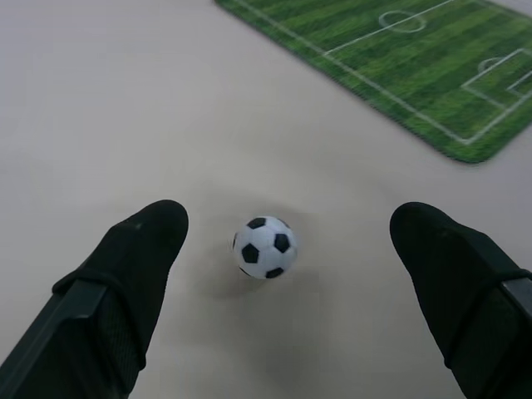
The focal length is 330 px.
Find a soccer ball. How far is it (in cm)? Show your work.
Position in the image: (263, 247)
Opposite edges: (242, 271), (288, 225)
Apparent size = √((288 − 242)² + (271 − 225)²) = 65 px
Physical size ≈ 2.1 cm
Distance = focal length × physical size / apparent size = 330 × 2.1 / 65 = 10.7 cm
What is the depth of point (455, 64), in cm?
20.9
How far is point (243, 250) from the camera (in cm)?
10.6
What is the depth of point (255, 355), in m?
0.100
